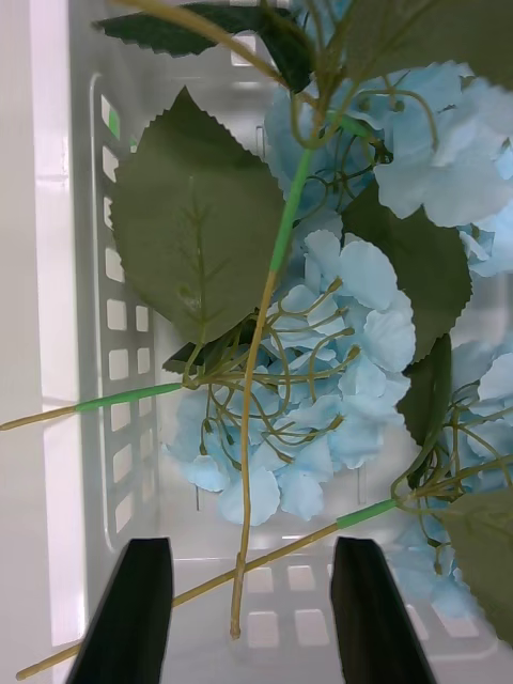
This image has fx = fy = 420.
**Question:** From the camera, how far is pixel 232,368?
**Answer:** Approx. 21.4 cm

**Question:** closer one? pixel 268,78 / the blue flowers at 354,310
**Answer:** The blue flowers at 354,310

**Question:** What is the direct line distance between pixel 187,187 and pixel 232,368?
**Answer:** Approx. 8.9 cm

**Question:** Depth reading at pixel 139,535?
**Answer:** Approx. 23.2 cm

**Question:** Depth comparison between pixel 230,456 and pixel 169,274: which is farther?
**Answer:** Pixel 230,456

